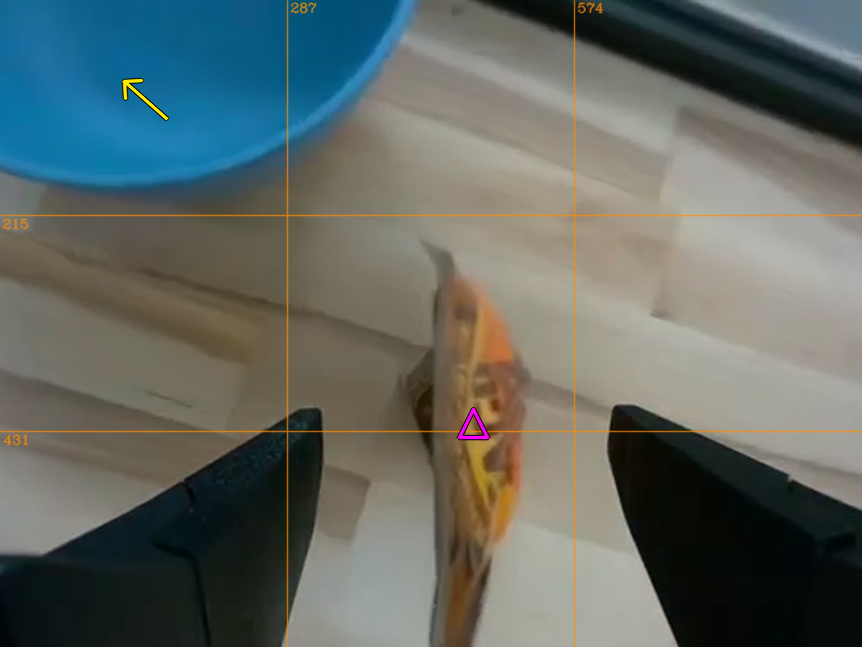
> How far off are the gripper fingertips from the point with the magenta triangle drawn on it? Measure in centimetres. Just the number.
0.8
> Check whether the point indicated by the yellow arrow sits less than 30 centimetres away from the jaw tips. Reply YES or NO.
YES.
